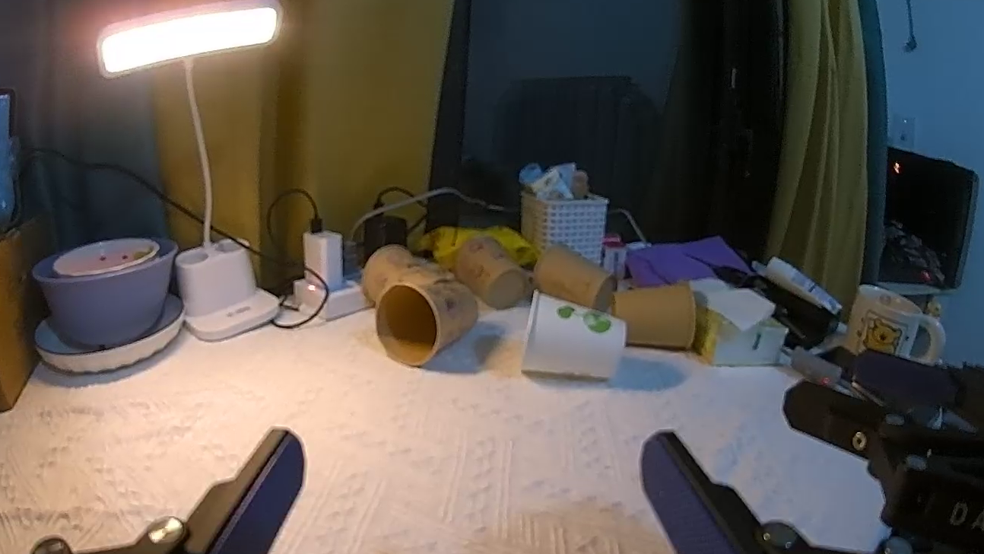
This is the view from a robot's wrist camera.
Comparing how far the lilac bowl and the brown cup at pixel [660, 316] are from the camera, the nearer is the lilac bowl.
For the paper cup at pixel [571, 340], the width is six centimetres.
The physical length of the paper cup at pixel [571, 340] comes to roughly eight centimetres.
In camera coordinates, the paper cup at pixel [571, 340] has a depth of thirty-seven centimetres.
